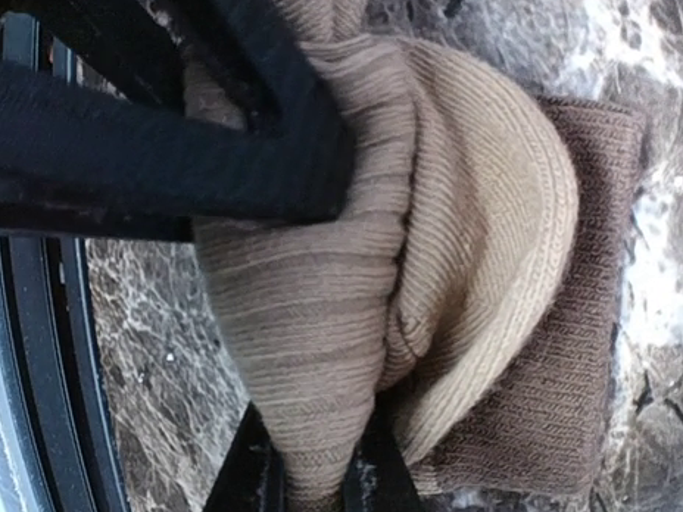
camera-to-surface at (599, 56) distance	2.8 inches
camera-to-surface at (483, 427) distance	3.3 inches
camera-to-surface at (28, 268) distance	5.3 inches
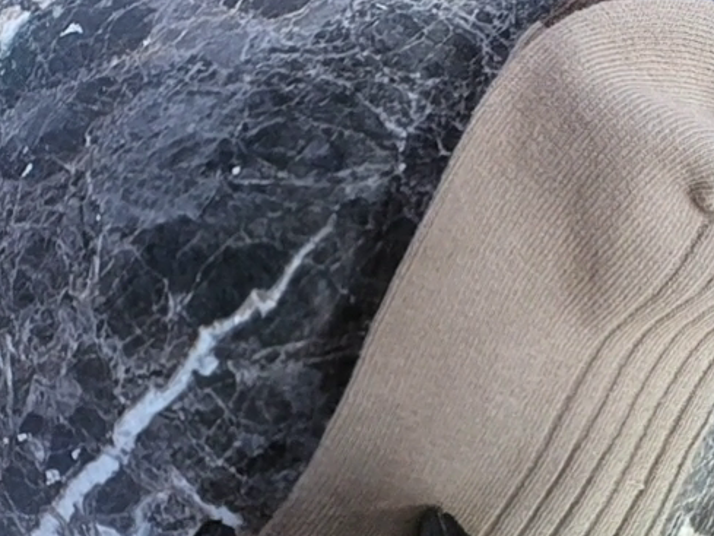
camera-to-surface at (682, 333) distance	3.7 inches
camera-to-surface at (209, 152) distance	3.8 inches
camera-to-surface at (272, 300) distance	3.8 inches
